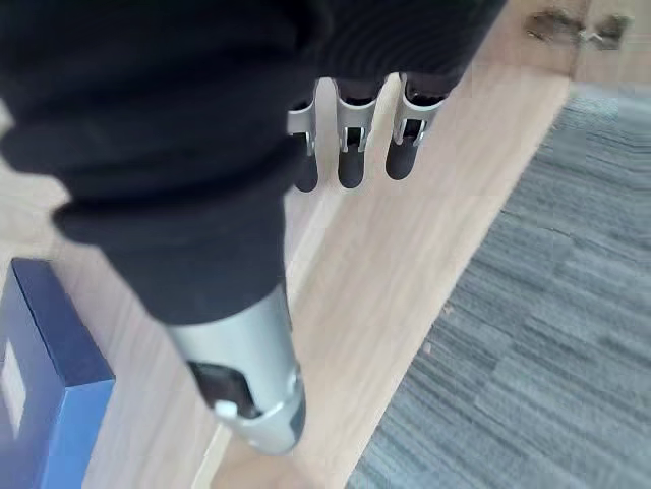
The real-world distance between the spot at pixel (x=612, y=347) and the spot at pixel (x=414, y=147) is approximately 49.1 centimetres.
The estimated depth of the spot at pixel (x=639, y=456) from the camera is 39.2 centimetres.
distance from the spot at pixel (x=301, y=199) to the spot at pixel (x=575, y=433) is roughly 54.1 centimetres
